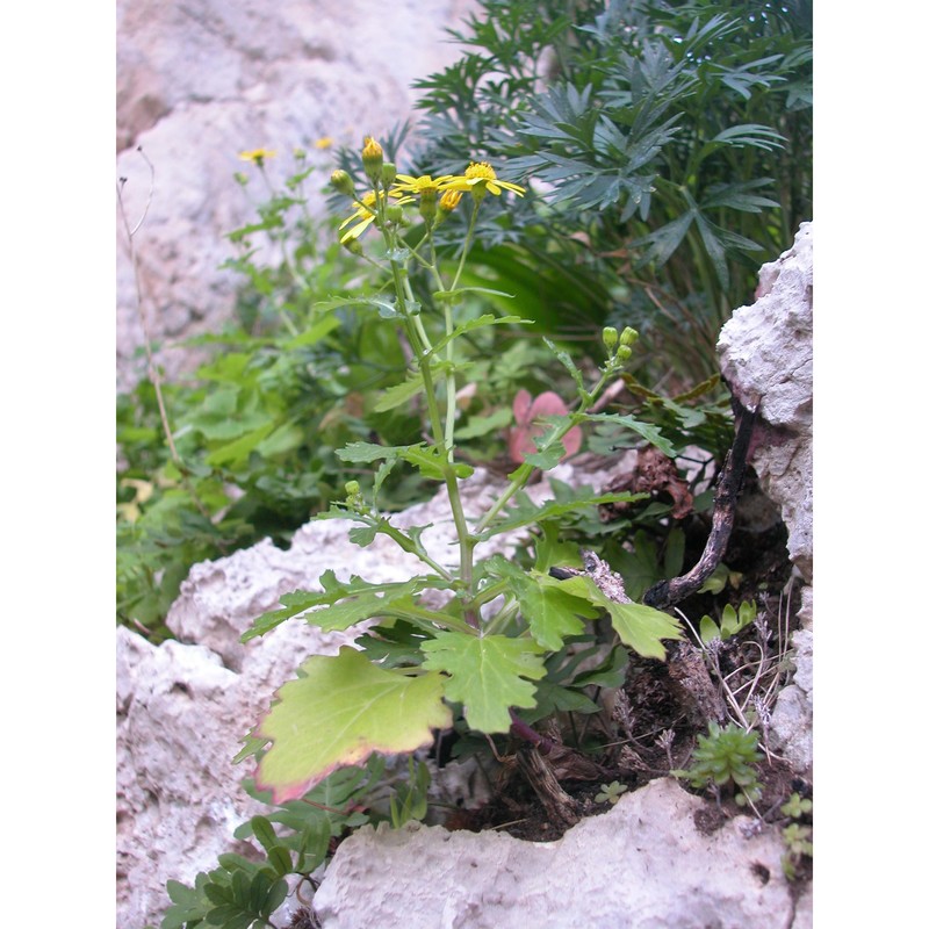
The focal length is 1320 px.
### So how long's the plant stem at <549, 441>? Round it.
It comes to about 7 cm.

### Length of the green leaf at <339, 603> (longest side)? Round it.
I'd guess 6 cm.

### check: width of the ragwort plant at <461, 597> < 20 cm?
yep

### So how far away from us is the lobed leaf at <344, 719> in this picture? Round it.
38 cm.

